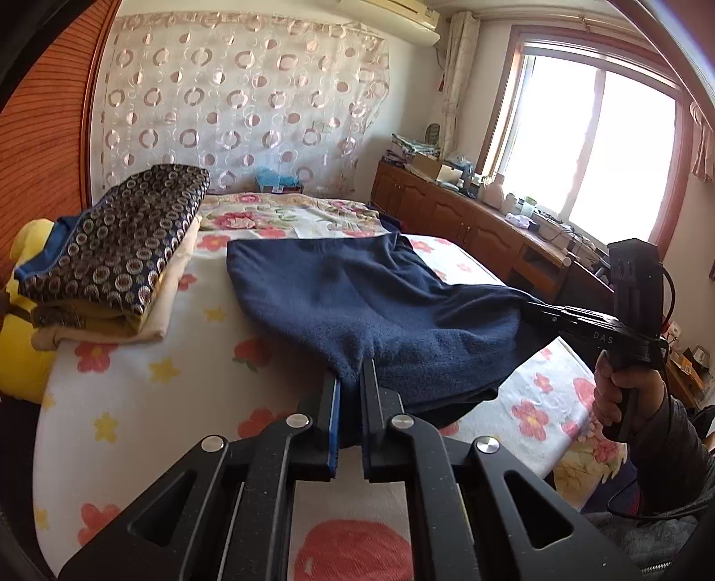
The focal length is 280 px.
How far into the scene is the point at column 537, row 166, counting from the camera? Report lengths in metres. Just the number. 1.38
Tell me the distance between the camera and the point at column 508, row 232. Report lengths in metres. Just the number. 1.24
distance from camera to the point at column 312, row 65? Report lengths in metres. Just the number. 1.42
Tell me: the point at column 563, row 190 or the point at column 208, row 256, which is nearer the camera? point at column 208, row 256
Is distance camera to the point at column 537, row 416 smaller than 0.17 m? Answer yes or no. no
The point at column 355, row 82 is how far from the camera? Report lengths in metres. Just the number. 1.60
